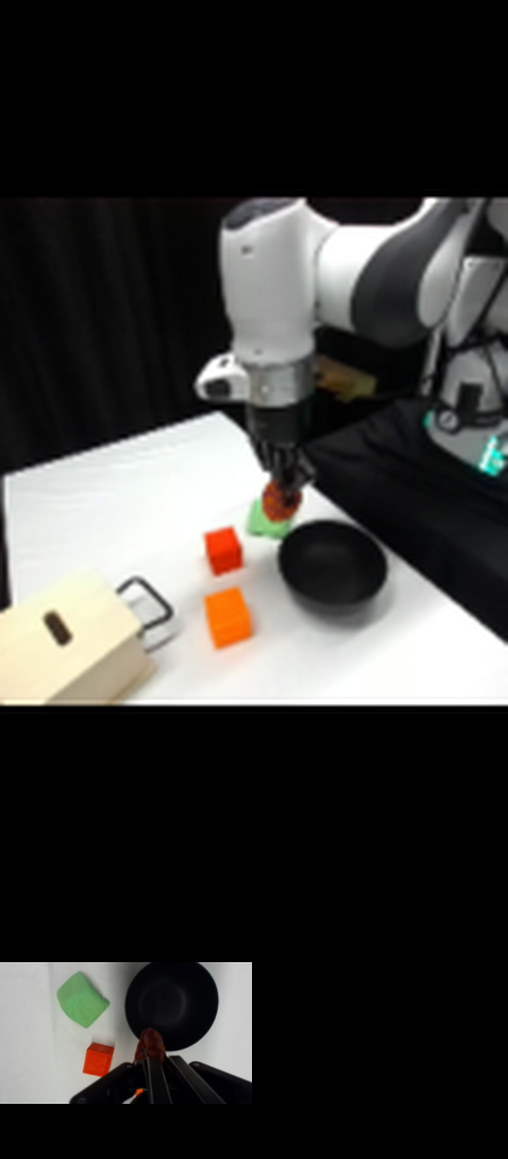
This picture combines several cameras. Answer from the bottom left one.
would the small red cube @ (99,1059) be more than 7 cm across
Answer yes or no. Answer: no
need width of the soft-edged green block @ (82,999)
I need it in centimetres. Digits only. Answer: 10.5
Can you tell how far the soft-edged green block @ (82,999) is from the camera? I need it in centimetres. Digits only. Answer: 27.8
How far off is the small red cube @ (99,1059) from whoever took this picture? I need it in centimetres. Digits only. Answer: 29.4
